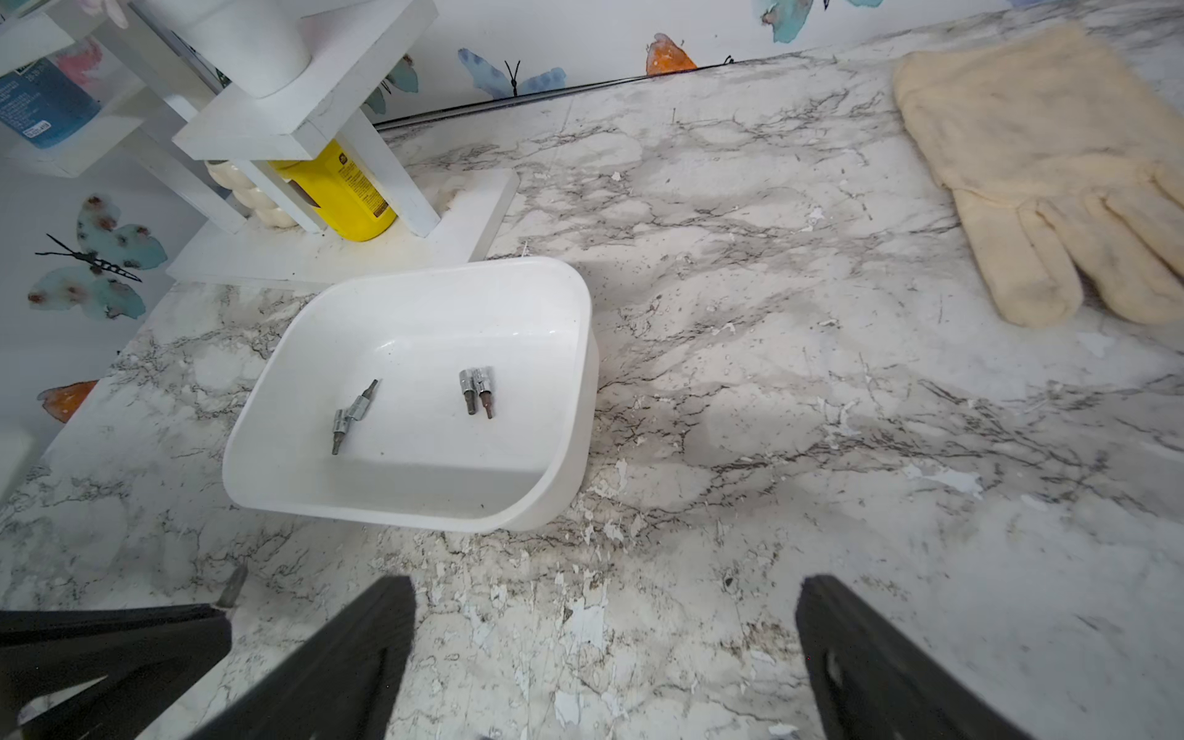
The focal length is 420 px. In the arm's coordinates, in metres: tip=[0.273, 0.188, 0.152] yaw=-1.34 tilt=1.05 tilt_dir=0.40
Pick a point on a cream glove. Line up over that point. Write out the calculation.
Cream glove: at (1050, 140)
Where the gripper would land: (673, 629)
Error right in the image ~ 0.269 m
Error up in the image ~ 0.255 m
Image right, in the arm's axes = (cos(yaw), sin(yaw)) = (cos(-1.34), sin(-1.34)) = (0.229, -0.973)
Image up, in the arm's axes = (-sin(yaw), cos(yaw)) = (0.973, 0.229)
Move = error right * image right + error up * image up = 0.269 * (0.229, -0.973) + 0.255 * (0.973, 0.229) = (0.310, -0.203) m
Target = tip + move = (0.273, 0.188) + (0.310, -0.203) = (0.583, -0.015) m
Length of the move = sqrt(0.310**2 + (-0.203)**2) = 0.371 m
Lined up to begin with (within 0.02 m)? 0.371 >= 0.02, so no
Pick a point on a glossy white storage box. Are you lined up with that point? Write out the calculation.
Glossy white storage box: at (429, 466)
Where the gripper would land: (673, 629)
Error right in the image ~ -0.165 m
Error up in the image ~ 0.093 m
Image right, in the arm's axes = (cos(yaw), sin(yaw)) = (cos(-1.34), sin(-1.34)) = (0.229, -0.973)
Image up, in the arm's axes = (-sin(yaw), cos(yaw)) = (0.973, 0.229)
Move = error right * image right + error up * image up = -0.165 * (0.229, -0.973) + 0.093 * (0.973, 0.229) = (0.053, 0.182) m
Target = tip + move = (0.273, 0.188) + (0.053, 0.182) = (0.326, 0.370) m
Length of the move = sqrt(0.053**2 + 0.182**2) = 0.190 m
Lined up (within 0.02 m)? 0.190 >= 0.02, so no
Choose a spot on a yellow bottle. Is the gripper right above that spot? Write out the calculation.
Yellow bottle: at (327, 178)
Where the gripper would land: (673, 629)
Error right in the image ~ -0.260 m
Error up in the image ~ 0.312 m
Image right, in the arm's axes = (cos(yaw), sin(yaw)) = (cos(-1.34), sin(-1.34)) = (0.229, -0.973)
Image up, in the arm's axes = (-sin(yaw), cos(yaw)) = (0.973, 0.229)
Move = error right * image right + error up * image up = -0.260 * (0.229, -0.973) + 0.312 * (0.973, 0.229) = (0.244, 0.324) m
Target = tip + move = (0.273, 0.188) + (0.244, 0.324) = (0.517, 0.512) m
Length of the move = sqrt(0.244**2 + 0.324**2) = 0.406 m
Lined up (within 0.02 m)? 0.406 >= 0.02, so no
